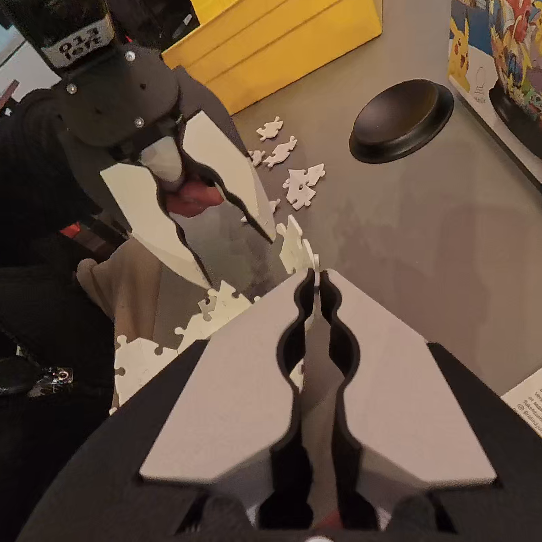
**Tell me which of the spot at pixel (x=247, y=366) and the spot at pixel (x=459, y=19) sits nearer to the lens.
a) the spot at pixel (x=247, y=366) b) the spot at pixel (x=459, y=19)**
a) the spot at pixel (x=247, y=366)

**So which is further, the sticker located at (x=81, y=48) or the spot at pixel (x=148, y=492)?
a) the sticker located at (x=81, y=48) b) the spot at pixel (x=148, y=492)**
a) the sticker located at (x=81, y=48)

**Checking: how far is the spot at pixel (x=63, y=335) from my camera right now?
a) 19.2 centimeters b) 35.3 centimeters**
b) 35.3 centimeters

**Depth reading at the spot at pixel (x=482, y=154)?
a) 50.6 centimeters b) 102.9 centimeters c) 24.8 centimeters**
c) 24.8 centimeters

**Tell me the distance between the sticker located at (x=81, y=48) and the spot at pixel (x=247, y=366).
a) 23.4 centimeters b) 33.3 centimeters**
a) 23.4 centimeters

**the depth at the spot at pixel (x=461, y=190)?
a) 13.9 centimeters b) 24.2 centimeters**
b) 24.2 centimeters

